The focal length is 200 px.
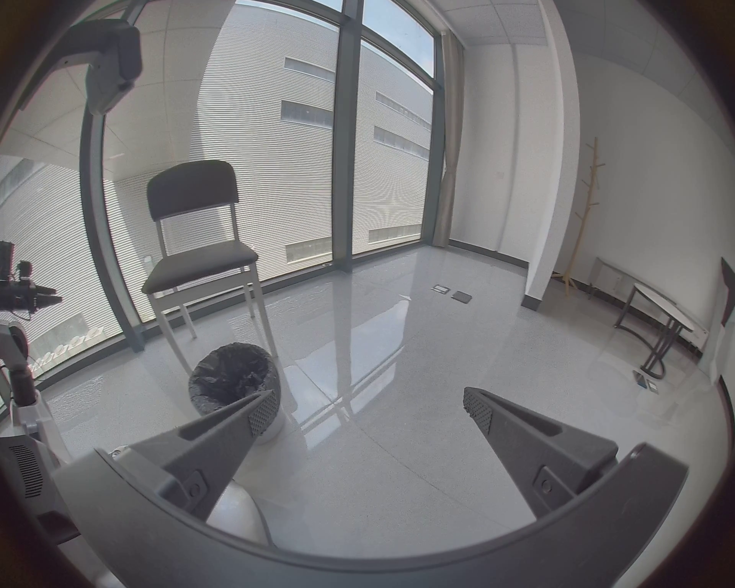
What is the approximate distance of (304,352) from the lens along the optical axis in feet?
2.67

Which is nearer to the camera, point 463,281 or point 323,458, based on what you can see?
point 323,458

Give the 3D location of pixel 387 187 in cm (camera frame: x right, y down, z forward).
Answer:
(19.8, -104.2, 179.3)

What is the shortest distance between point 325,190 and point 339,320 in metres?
0.98

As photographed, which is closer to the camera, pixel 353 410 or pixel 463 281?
pixel 353 410

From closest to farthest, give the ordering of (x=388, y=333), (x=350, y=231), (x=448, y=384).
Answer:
(x=448, y=384), (x=388, y=333), (x=350, y=231)

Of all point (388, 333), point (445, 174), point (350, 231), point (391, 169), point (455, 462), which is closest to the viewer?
point (455, 462)

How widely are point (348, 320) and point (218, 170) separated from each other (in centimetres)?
93.8

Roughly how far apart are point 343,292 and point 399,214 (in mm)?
1263

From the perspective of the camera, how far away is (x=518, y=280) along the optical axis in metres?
1.67

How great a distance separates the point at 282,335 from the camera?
898 mm

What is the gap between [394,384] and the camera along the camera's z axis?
0.69 meters

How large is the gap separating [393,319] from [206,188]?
1083 millimetres

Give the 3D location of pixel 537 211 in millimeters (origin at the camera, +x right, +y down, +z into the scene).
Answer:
(1966, -958, 1747)

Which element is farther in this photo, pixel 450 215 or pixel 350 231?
pixel 450 215

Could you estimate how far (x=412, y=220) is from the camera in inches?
90.92

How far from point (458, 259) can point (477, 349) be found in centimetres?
148.3

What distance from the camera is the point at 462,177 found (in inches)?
85.67

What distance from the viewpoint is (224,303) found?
101.7cm

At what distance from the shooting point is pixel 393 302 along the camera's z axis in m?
1.22

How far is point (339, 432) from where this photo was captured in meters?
0.52

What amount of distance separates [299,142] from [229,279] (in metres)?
1.09

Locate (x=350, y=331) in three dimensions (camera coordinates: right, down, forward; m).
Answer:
(-0.083, 0.182, 0.958)
